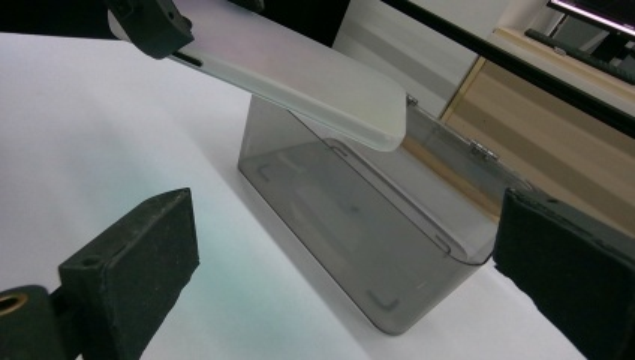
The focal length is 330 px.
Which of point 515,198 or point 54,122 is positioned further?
point 54,122

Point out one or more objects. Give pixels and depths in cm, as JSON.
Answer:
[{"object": "case", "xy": [300, 77], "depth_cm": 15.9}, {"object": "box", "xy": [360, 248], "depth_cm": 23.8}]

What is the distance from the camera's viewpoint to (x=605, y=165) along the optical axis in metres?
1.11

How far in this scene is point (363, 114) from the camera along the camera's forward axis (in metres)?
0.15

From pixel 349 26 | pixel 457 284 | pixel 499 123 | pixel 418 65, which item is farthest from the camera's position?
pixel 349 26

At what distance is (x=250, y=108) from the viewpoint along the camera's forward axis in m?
0.29

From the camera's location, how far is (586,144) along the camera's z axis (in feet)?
3.70

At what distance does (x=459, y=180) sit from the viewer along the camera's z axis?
1.132ft

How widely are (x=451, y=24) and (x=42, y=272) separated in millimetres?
1180

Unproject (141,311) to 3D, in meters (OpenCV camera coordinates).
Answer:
(-0.036, 0.027, 0.067)

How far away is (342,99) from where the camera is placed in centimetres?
15.6

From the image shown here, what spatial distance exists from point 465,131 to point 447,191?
1.19 meters

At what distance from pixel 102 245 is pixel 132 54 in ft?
1.53

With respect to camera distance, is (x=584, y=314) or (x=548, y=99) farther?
(x=548, y=99)

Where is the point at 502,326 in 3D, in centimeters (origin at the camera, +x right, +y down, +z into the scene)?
(16.8, 13.2, 29.2)

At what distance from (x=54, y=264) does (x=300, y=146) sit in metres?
0.18

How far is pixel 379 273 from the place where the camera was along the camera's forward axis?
231 mm

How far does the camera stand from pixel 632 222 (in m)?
1.10
